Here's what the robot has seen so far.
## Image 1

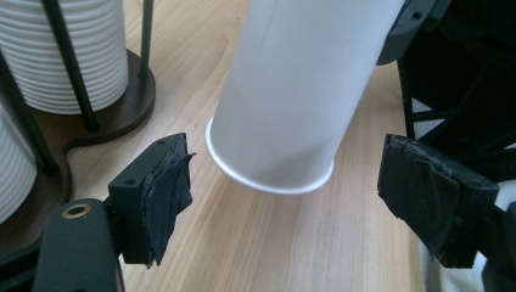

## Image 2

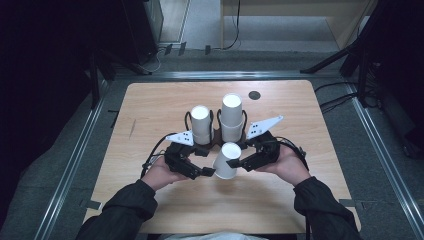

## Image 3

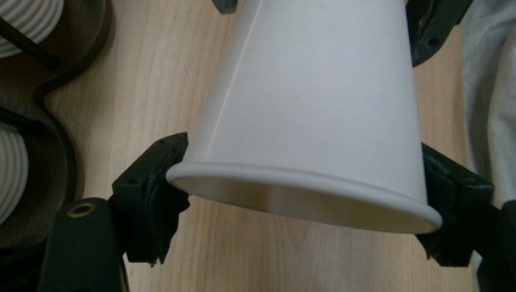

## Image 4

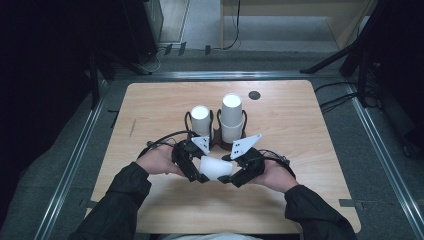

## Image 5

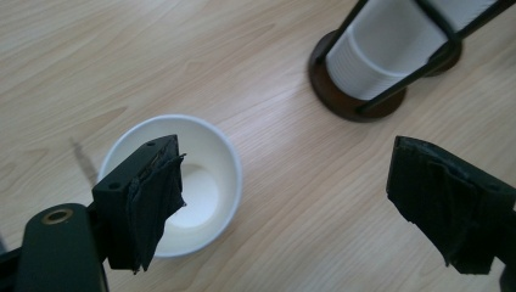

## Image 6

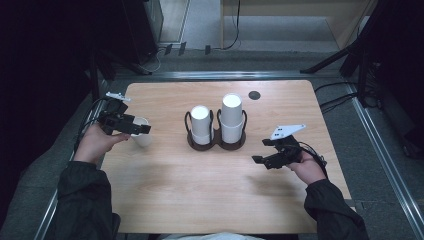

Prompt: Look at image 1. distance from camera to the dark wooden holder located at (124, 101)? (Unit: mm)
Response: 204 millimeters

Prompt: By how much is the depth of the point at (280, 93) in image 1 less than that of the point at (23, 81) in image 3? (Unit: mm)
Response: 39 millimeters

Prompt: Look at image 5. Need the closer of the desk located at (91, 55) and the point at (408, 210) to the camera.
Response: the point at (408, 210)

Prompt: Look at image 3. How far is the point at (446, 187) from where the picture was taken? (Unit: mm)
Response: 63 millimeters

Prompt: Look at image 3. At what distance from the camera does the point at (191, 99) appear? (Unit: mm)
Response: 168 millimeters

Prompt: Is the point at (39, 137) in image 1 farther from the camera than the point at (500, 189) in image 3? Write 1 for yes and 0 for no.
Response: 0

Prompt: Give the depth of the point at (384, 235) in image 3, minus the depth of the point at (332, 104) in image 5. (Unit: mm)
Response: -85 millimeters

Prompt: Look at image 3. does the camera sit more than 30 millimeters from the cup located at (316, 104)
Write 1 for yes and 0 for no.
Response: 1

